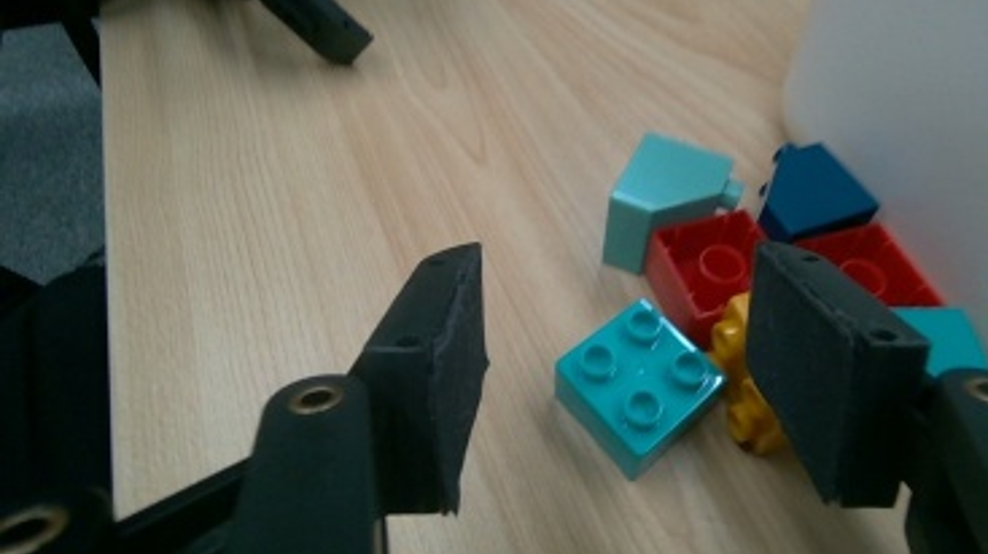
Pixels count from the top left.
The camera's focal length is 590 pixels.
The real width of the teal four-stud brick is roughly 3 cm.
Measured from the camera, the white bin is 14 cm away.
